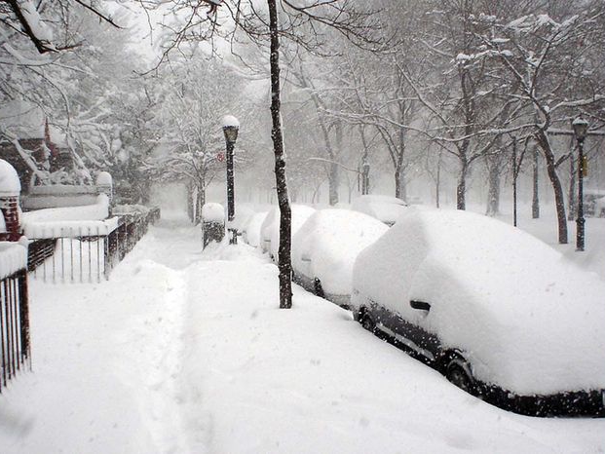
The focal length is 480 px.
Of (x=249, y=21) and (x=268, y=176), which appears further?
(x=268, y=176)

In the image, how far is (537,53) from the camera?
728 inches

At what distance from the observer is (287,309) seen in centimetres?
735

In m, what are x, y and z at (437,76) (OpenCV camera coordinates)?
(6.66, -7.46, 24.18)

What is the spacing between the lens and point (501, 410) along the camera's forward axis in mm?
4142

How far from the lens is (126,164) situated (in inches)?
1296

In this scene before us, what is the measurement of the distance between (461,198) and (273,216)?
9.52 metres

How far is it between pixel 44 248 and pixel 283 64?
56.9 feet

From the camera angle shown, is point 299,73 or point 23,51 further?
point 299,73

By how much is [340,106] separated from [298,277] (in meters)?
20.0

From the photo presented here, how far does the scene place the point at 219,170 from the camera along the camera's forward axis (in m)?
35.2

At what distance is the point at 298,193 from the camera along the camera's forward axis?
63151 millimetres

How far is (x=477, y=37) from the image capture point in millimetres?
17266

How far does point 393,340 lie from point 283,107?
37356 millimetres

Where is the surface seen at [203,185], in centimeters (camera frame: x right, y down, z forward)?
(-654, -271, 3088)

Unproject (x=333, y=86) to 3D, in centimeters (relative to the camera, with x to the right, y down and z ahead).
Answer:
(163, -755, 2575)

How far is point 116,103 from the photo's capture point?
32859mm

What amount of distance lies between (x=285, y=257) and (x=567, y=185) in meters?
48.5

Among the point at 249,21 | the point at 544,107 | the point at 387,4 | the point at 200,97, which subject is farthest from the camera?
the point at 200,97

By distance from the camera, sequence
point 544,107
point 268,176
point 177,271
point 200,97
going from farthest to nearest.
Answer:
point 268,176
point 200,97
point 544,107
point 177,271

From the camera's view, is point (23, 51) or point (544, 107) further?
point (544, 107)

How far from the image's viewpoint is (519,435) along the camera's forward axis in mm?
3657

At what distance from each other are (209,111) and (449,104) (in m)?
16.5
